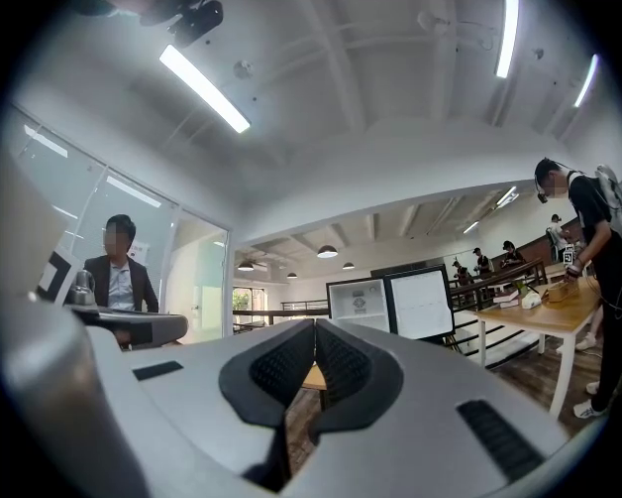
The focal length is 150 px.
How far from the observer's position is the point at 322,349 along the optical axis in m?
0.10

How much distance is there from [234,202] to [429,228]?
20.118ft

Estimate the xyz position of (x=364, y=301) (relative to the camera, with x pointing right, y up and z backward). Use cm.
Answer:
(41.3, -40.2, -108.3)

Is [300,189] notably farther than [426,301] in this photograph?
Yes

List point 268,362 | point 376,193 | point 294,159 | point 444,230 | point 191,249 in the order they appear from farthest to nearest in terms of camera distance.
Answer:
point 444,230, point 294,159, point 191,249, point 376,193, point 268,362

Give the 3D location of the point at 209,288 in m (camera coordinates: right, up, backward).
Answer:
(-1.707, -0.663, -2.223)

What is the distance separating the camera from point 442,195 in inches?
56.78

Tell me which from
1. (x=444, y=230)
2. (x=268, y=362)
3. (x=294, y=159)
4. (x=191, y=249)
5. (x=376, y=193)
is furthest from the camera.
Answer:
(x=444, y=230)

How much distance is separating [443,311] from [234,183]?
3363 millimetres

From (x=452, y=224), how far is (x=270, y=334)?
6.76 metres

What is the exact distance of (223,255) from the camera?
7.486ft

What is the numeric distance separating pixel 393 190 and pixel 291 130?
74.50 inches

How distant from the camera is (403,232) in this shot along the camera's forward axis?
4.95 m

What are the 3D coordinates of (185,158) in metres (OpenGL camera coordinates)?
(-1.902, 1.354, -1.672)

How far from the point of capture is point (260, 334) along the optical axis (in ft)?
0.26

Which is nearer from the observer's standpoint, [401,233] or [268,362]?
[268,362]

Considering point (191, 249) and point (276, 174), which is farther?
point (276, 174)

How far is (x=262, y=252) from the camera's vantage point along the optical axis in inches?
227.96

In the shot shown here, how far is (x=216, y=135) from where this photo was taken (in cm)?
186.4

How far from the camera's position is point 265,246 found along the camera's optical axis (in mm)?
5591

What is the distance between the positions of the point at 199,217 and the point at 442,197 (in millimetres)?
3350

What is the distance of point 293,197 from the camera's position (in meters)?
2.27

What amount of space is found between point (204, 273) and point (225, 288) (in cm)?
63.0
